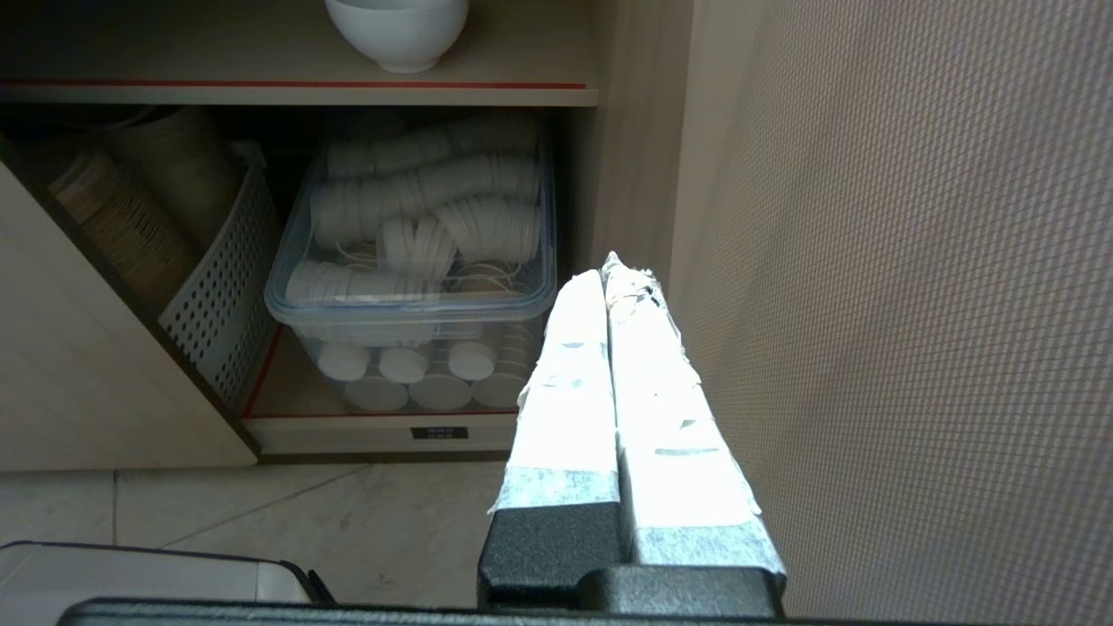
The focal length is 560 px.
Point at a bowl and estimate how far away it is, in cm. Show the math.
Location: (403, 31)
Endpoints: (343, 36), (457, 36)
Size in the image = 457 - 343 = 114 px
Real size ≈ 9.3 cm
Depth = focal length · real size / size in the image = 560 · 9.3 / 114 = 45.7 cm
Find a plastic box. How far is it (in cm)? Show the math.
Location: (419, 340)
Endpoints: (272, 268), (554, 259)
Size in the image = √((554 - 272)² + (268 - 259)²) = 282 px
Real size ≈ 30.2 cm
Depth = focal length · real size / size in the image = 560 · 30.2 / 282 = 60.0 cm
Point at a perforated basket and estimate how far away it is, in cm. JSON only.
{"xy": [218, 322], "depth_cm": 68.3}
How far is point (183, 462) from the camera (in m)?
0.707
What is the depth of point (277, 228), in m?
0.828
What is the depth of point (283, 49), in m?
0.497
